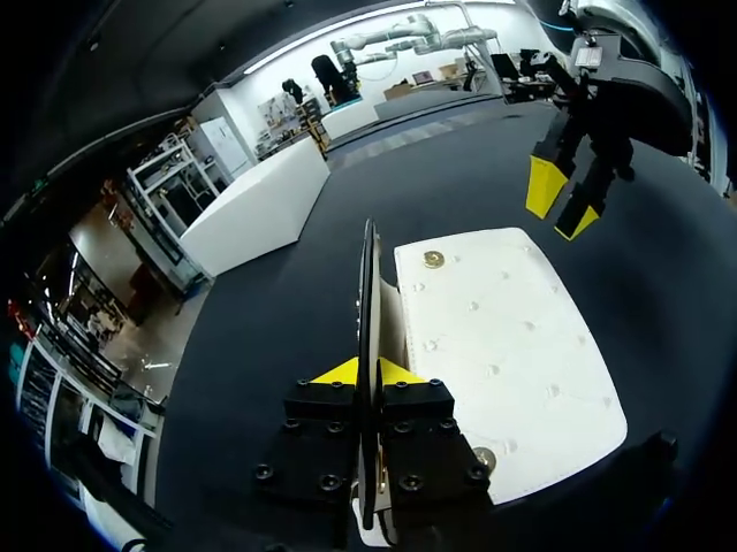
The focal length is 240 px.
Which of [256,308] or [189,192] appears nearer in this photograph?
[256,308]

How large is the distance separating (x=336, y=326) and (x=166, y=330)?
3458mm

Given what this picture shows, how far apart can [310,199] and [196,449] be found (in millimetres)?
576

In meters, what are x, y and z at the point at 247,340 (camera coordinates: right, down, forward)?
(-0.185, 0.102, 0.330)

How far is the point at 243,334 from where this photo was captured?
0.35 meters

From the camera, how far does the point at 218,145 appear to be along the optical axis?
132.15 inches

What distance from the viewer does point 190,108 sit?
3.13 m

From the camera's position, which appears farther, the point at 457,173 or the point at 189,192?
the point at 189,192

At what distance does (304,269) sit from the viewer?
399 mm

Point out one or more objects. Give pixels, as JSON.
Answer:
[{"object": "white bag", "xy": [507, 332]}]

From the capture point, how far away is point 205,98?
3.19 meters

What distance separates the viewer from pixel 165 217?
2264 millimetres

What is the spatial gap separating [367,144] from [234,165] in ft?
13.11

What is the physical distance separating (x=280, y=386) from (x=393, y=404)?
8.83 inches

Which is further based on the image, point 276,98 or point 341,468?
point 276,98

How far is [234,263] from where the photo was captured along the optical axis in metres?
0.53

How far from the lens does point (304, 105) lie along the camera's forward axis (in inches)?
154.96

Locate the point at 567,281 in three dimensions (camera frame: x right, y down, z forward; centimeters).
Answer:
(20.7, 0.7, 19.2)
